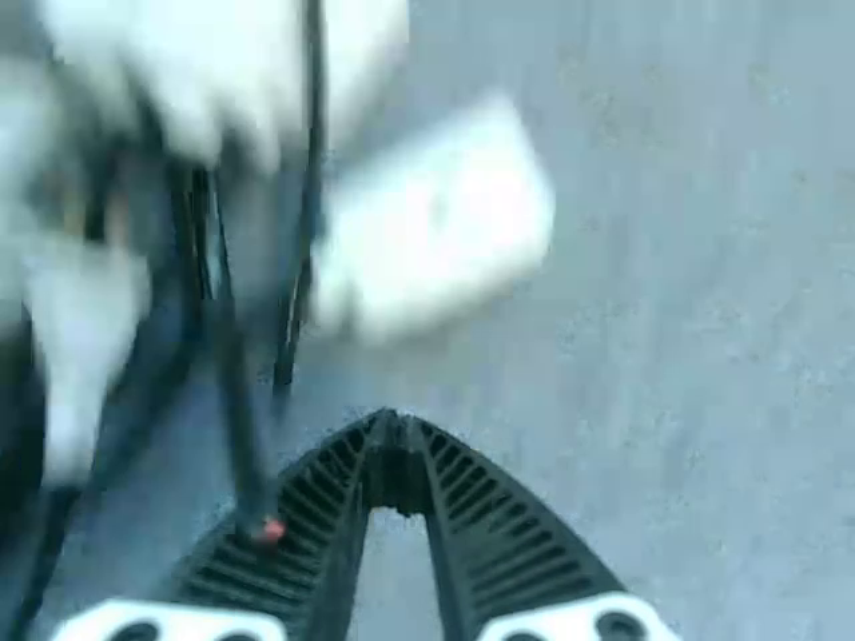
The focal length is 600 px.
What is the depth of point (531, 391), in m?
0.190
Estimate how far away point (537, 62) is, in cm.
23.8
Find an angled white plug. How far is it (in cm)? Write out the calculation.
Position in the image: (444, 221)
Endpoints: (382, 158), (467, 308)
Apparent span = sqrt((467 - 382)**2 + (308 - 158)**2) = 172 px
True span ~ 6.2 cm
Distance = focal length * true span / apparent span = 600 * 6.2 / 172 = 21.6 cm
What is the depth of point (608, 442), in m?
0.188
